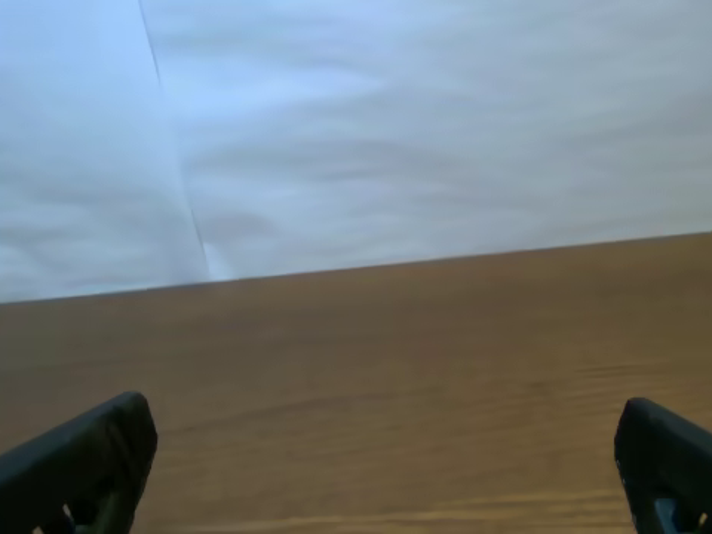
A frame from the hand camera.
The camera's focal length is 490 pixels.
I need to know which of the spot at (681, 384) and the spot at (325, 300) is farther from the camera.
The spot at (325, 300)

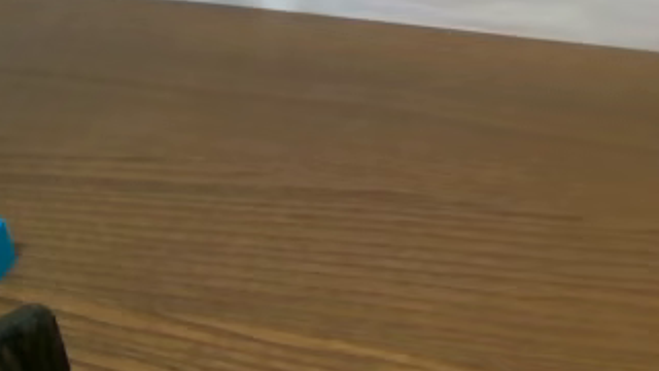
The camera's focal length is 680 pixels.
I need to know which of the spot at (184, 229) and the spot at (550, 5) is farther from the camera.
The spot at (550, 5)

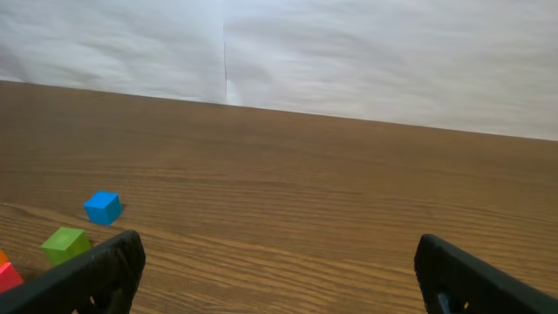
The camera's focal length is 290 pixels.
I need to know which of the spot at (384, 245) and the spot at (364, 36) is farther from the camera.
The spot at (364, 36)

